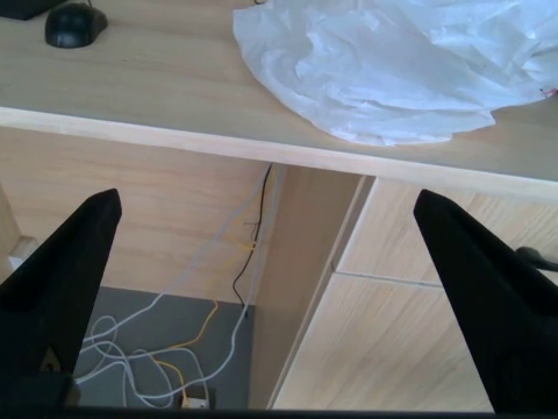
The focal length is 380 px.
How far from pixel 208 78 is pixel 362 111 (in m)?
0.149

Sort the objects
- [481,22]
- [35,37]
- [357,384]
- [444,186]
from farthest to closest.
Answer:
[357,384], [35,37], [444,186], [481,22]

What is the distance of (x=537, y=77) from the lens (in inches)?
10.96

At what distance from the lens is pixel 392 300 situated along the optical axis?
42.7 cm

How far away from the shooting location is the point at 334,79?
299 mm

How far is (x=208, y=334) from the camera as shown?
3.711ft

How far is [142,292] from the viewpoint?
118.8 cm

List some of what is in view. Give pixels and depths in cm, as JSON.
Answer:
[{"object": "bag", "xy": [417, 58], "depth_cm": 28.2}]

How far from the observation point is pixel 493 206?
12.90 inches

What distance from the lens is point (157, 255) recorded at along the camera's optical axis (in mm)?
1088

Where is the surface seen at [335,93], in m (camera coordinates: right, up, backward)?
(0.043, 0.088, -0.299)

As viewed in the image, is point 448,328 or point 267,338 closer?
point 448,328

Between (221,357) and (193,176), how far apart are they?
1.804 feet

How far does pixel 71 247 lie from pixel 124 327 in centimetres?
115.5

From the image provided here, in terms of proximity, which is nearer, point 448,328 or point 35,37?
point 35,37

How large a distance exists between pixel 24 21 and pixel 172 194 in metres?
0.558

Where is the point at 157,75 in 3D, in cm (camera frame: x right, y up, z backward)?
(-11.2, 12.5, -34.7)

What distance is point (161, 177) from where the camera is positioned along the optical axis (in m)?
0.898
